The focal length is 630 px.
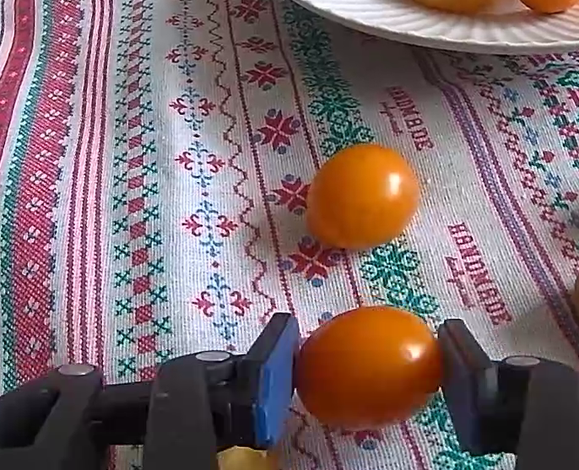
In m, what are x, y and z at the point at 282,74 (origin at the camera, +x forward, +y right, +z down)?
(0.243, -0.003, -0.063)

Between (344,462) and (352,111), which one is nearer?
(344,462)

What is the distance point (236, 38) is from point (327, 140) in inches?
3.13

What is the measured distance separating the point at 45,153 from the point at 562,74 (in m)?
0.207

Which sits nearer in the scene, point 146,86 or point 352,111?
point 352,111

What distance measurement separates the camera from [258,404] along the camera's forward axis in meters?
0.102

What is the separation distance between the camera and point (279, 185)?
22.2 centimetres

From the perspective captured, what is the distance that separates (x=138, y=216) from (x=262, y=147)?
0.172 feet

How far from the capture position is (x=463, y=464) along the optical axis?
0.506ft

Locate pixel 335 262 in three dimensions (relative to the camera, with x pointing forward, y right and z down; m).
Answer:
(0.200, 0.015, 0.009)

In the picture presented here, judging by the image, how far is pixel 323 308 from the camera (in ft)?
0.626

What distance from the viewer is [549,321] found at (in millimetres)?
173

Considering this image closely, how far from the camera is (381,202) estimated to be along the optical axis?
0.187 metres

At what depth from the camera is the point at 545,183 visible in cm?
20.3

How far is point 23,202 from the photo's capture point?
22.6cm

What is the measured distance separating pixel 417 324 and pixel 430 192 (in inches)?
3.15

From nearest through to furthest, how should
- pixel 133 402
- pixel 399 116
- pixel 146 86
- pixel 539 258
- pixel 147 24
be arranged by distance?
pixel 133 402 < pixel 539 258 < pixel 399 116 < pixel 146 86 < pixel 147 24

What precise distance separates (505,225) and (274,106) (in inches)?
3.77

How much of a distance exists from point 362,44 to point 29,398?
207 mm

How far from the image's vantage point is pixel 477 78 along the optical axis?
227mm

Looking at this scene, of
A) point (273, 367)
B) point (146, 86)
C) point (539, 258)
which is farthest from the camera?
point (146, 86)

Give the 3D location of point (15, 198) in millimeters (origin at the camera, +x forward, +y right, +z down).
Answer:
(228, -106, -12)
